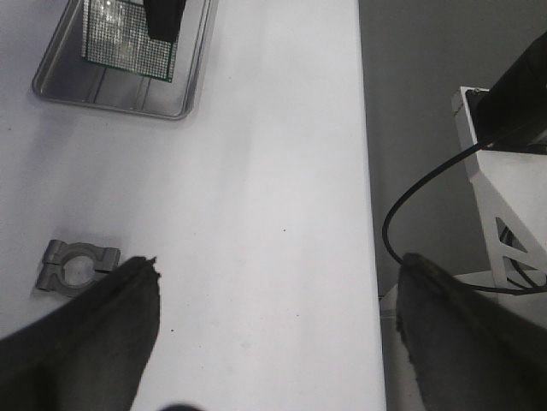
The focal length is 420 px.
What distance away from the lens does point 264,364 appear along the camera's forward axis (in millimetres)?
315

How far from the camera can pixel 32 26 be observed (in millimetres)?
426

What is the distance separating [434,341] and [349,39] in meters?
0.454

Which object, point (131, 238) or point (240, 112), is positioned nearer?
point (131, 238)

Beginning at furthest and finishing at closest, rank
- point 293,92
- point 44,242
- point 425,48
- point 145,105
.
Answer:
point 425,48 → point 293,92 → point 145,105 → point 44,242

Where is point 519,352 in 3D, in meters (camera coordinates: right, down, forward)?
(0.039, 0.027, 0.068)

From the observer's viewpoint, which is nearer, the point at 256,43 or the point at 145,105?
the point at 145,105

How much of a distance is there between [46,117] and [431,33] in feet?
4.410

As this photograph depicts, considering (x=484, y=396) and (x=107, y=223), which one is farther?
(x=107, y=223)

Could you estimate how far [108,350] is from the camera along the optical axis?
3.27 inches

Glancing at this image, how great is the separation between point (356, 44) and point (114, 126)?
0.286 m

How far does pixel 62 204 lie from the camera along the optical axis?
1.138ft

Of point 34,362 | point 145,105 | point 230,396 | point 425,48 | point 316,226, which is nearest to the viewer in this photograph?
point 34,362

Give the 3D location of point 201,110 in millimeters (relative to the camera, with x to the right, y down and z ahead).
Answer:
(-72, -75, 413)

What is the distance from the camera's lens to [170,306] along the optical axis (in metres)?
0.323

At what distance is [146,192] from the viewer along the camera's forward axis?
14.34 inches

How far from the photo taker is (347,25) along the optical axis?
0.506 metres

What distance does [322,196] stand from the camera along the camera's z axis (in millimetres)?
390

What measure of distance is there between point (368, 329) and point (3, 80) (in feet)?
1.295

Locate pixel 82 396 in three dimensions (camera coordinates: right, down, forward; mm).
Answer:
(-34, 37, 75)

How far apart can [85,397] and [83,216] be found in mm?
296

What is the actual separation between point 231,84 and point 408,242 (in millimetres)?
766

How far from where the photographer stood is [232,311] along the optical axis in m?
0.329
